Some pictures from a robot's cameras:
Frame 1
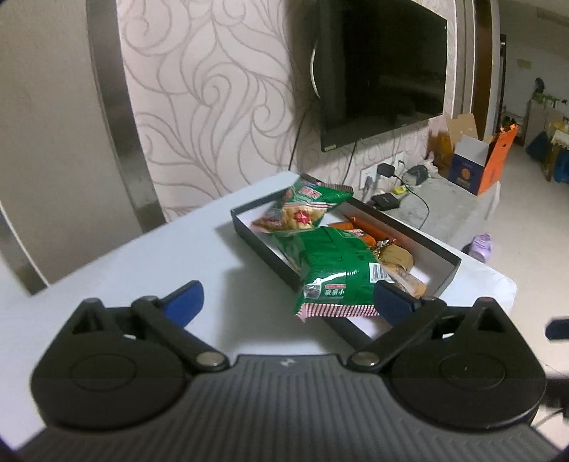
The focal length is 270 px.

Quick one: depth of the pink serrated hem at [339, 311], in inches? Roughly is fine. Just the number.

8

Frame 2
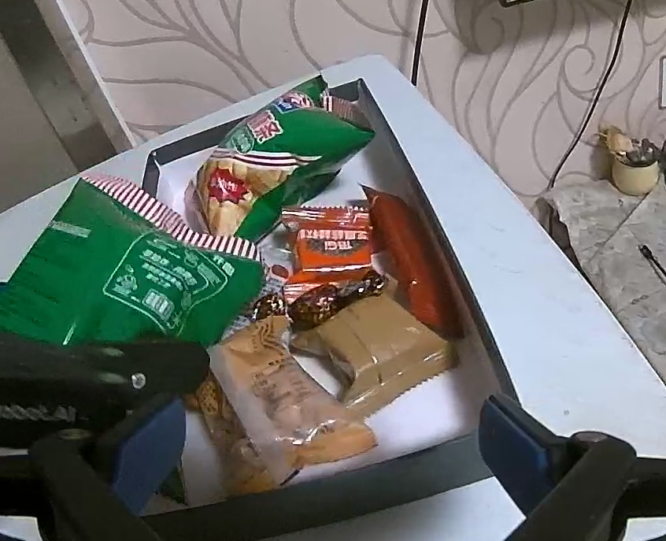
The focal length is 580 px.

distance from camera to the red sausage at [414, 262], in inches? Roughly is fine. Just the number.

12

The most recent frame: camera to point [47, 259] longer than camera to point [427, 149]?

no

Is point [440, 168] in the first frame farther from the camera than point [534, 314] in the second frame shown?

yes

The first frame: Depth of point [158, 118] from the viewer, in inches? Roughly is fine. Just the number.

19

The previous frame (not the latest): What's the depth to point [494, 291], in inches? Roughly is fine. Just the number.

11

